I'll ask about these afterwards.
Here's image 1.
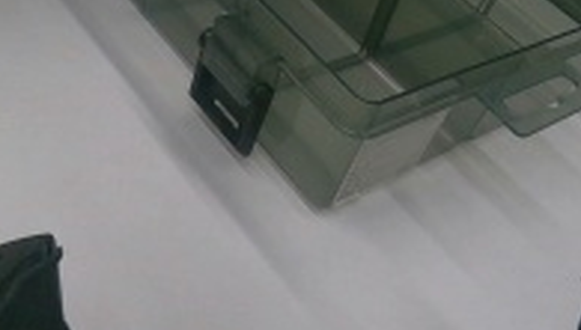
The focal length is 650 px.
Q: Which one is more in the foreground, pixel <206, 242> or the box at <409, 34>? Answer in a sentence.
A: It looks like pixel <206, 242> is nearer.
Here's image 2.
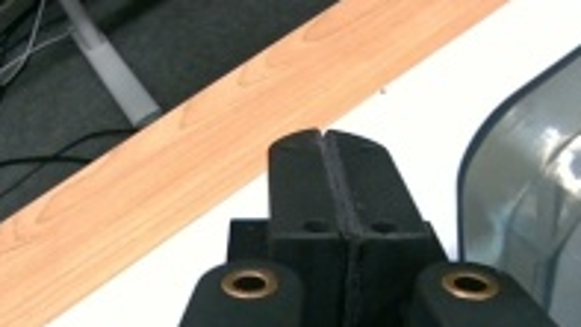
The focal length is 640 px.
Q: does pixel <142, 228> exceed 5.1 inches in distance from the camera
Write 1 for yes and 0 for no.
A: 1
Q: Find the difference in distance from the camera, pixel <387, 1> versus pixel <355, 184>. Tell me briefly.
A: Close to 11.3 inches.
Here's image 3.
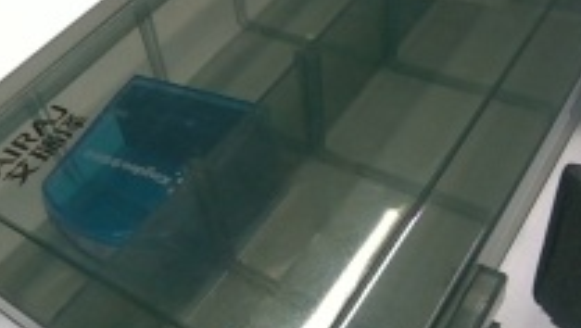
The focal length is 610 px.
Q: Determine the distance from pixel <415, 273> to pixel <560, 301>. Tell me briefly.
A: Estimated: 2.7 inches.
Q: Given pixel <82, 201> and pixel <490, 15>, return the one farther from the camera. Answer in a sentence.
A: Pixel <490, 15> lies farther out.
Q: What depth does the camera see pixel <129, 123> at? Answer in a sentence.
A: The depth is 7.2 inches.
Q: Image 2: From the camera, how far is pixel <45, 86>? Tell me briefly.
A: Roughly 62.7 inches.
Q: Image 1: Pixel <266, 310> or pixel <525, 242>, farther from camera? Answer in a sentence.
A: The farther one is pixel <525, 242>.
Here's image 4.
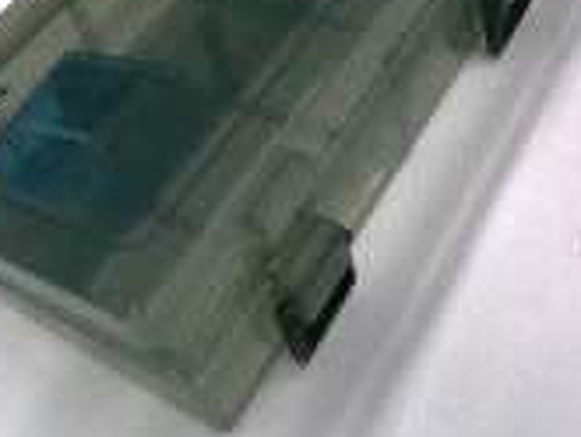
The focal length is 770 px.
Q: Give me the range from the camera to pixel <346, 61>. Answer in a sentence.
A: I'd estimate 7.3 inches.
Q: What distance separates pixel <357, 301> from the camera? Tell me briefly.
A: Maybe 8.1 inches.
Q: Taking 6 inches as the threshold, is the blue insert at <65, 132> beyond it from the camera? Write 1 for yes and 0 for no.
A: 1
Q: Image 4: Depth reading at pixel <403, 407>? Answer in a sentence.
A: It's roughly 7.3 inches from the lens.
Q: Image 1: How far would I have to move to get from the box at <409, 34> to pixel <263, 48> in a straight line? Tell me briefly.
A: About 2.7 inches.
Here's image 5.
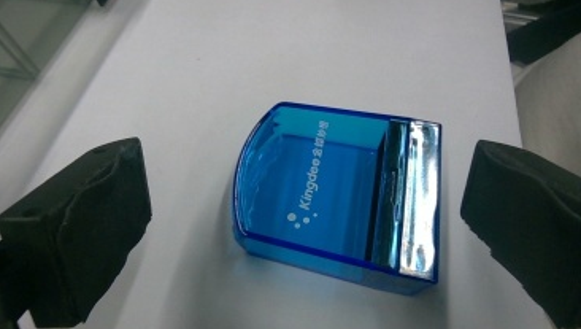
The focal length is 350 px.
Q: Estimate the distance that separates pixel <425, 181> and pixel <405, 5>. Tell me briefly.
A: Around 4.2 inches, point to point.
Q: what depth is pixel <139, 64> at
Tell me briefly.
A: Close to 5.8 inches.
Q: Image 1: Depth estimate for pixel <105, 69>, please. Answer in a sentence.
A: It's roughly 7.9 inches from the lens.
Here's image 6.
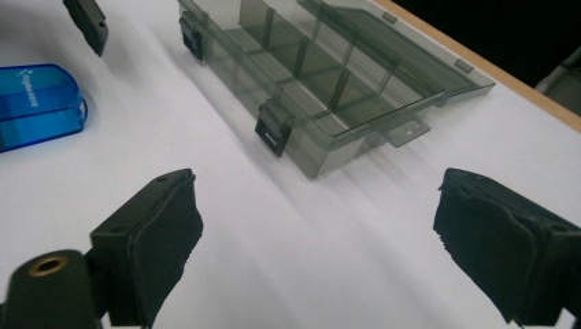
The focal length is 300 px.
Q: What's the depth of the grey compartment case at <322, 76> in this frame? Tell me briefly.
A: Roughly 9.3 inches from the viewpoint.
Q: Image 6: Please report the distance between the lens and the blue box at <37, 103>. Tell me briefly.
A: 7.3 inches.
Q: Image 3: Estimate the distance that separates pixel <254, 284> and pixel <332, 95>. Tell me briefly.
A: Around 2.6 inches, point to point.
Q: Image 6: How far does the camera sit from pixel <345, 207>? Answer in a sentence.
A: Pixel <345, 207> sits about 7.4 inches away.
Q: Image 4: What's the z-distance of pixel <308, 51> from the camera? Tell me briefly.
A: 10.5 inches from the camera.
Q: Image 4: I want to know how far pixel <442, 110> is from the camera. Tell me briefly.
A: About 9.5 inches.
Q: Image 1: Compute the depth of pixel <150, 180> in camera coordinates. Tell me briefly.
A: 6.9 inches.
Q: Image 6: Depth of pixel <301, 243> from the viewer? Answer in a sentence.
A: It's about 6.5 inches away.
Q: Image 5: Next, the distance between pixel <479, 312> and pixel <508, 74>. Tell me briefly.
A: Estimated: 4.0 inches.
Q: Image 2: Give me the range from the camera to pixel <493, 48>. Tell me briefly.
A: 12.2 inches or so.
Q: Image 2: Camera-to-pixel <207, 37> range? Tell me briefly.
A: 61.0 inches.
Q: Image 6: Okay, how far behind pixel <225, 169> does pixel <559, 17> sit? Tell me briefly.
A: Just about 51.7 inches.
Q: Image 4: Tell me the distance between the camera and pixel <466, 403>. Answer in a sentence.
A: It's roughly 7.3 inches from the lens.
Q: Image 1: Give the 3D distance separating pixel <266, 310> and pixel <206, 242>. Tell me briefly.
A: Best guess: 1.0 inches.
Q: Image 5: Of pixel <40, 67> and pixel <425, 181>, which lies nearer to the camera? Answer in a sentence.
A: Pretty sure it's pixel <425, 181>.
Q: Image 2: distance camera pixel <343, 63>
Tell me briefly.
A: Depth: 14.2 inches.
